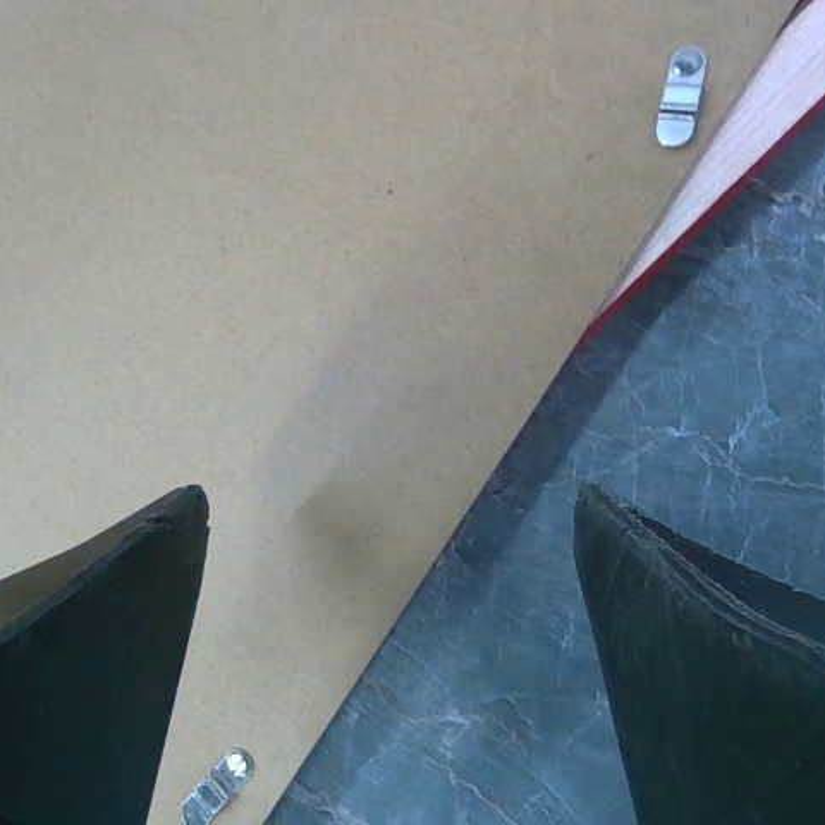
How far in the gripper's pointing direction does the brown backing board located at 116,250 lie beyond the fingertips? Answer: approximately 7.8 centimeters
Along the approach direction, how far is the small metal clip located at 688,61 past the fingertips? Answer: approximately 8.0 centimeters
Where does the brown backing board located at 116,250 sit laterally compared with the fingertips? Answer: left by 7.3 centimeters
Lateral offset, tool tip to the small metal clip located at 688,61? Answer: right by 6.5 centimeters
